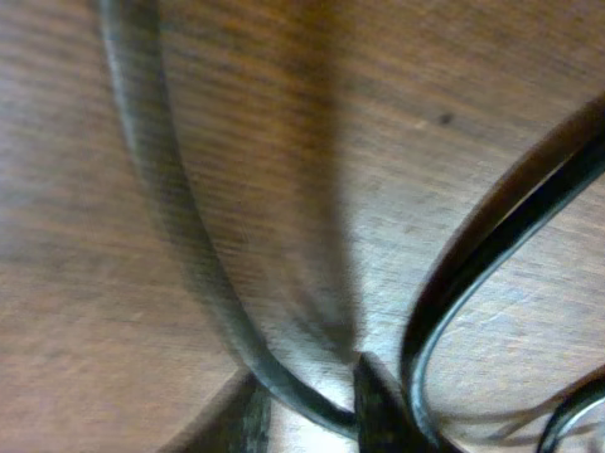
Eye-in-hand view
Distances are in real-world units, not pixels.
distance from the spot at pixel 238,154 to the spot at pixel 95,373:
0.063 m.
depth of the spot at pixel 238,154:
0.066 m.
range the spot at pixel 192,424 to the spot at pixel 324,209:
0.074 m.
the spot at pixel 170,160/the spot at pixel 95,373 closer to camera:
The spot at pixel 170,160.
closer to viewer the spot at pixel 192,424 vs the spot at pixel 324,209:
The spot at pixel 324,209.
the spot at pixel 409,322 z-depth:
0.094 m.
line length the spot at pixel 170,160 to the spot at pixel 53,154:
0.017 m.
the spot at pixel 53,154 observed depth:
0.063 m.
